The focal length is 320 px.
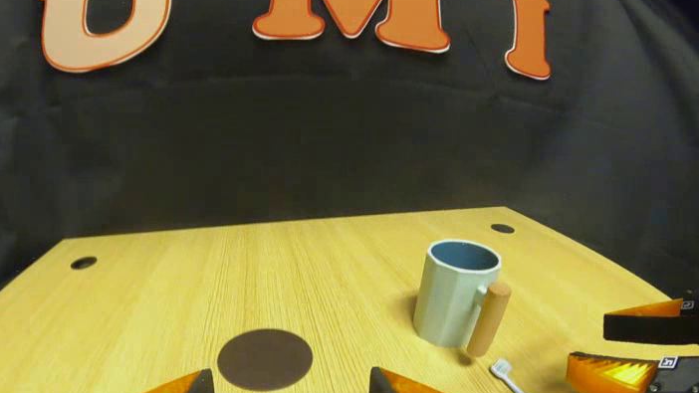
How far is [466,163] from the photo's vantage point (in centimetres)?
73.1

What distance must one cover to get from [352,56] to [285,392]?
62.8 cm

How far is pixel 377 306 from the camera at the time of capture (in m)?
0.369

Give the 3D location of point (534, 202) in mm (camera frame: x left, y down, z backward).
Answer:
(-552, -2, -836)

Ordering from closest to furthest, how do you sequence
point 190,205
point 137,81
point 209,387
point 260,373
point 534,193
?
point 209,387 < point 260,373 < point 137,81 < point 190,205 < point 534,193

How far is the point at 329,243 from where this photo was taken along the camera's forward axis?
562mm

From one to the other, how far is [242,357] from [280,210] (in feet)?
1.448

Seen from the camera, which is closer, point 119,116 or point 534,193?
point 119,116

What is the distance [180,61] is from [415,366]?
0.655m

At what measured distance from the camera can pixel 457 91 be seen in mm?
654

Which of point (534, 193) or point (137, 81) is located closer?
point (137, 81)

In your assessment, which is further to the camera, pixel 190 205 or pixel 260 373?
pixel 190 205

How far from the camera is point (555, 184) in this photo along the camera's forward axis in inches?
32.64

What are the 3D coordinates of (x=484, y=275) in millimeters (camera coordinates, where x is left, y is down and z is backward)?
(-126, 75, -266)

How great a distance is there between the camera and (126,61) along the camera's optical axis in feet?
1.506

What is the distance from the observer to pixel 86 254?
0.452 metres

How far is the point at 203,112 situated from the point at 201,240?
0.928ft

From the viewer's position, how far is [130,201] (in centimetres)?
57.3

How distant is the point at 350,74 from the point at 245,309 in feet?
1.706

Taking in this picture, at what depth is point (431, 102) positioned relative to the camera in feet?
2.163

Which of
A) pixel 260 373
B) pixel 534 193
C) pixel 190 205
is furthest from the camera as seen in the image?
pixel 534 193

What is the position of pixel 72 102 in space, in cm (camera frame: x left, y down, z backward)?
(54.8, -25.5, -45.0)

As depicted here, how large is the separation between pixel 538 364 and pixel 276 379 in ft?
0.904
